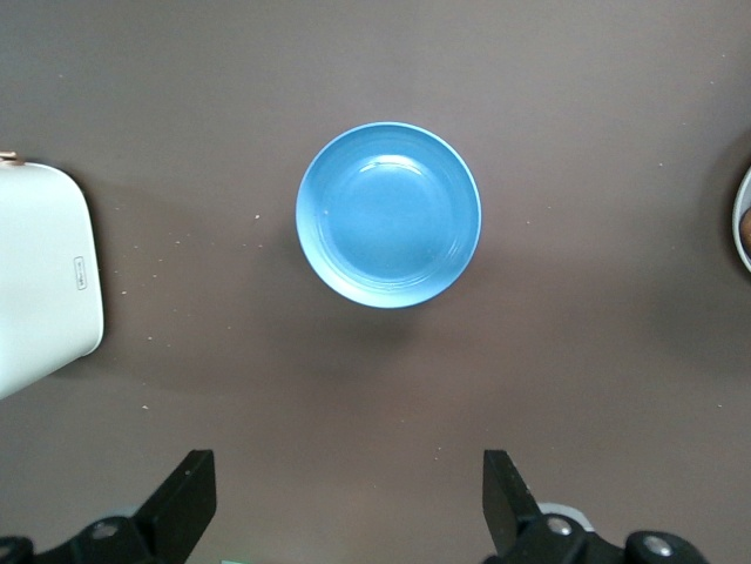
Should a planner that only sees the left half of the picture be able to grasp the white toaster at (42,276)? Yes.
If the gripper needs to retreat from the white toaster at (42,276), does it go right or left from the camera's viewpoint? Right.
